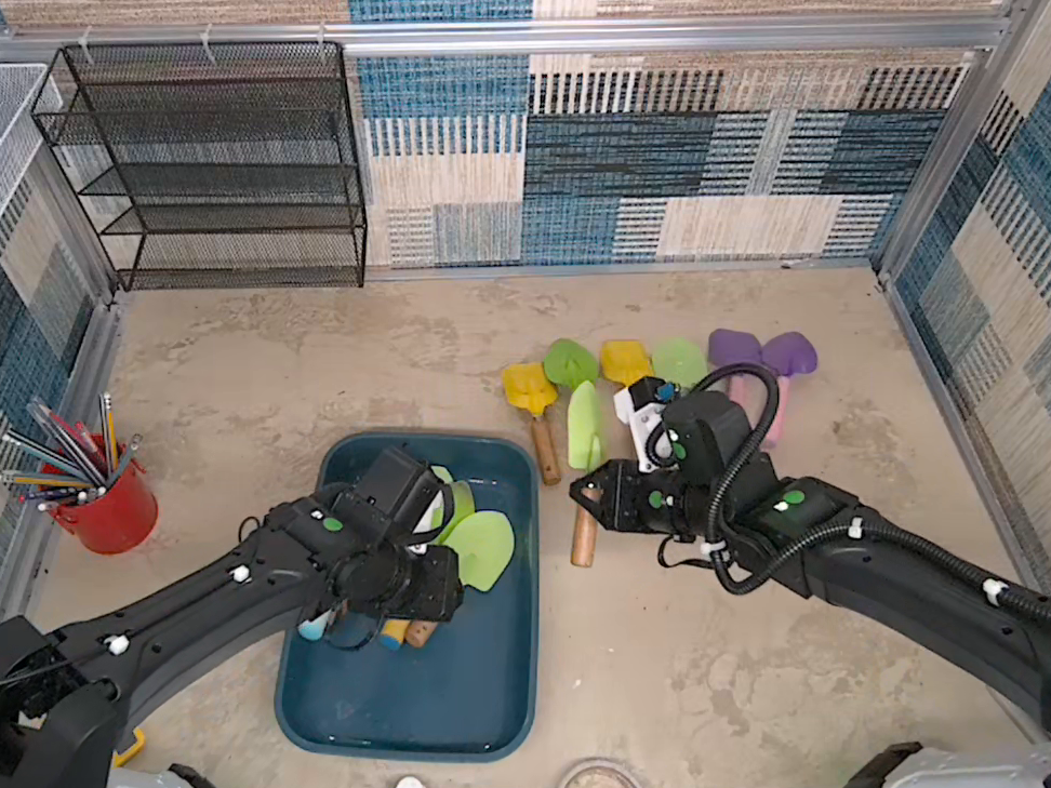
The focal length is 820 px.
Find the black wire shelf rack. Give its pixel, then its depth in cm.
(187, 162), 111.0 cm
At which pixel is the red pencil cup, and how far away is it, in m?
(123, 517), 0.973 m
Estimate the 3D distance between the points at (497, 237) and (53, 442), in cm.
65.8
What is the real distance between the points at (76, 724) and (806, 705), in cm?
71.4
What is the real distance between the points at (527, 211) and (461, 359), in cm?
24.5
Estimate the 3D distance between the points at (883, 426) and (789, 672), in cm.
36.3
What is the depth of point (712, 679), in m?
0.86
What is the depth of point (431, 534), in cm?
72.6
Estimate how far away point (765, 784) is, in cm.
79.8
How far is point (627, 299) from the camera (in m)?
1.20
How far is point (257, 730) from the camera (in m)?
0.83
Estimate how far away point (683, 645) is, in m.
0.88
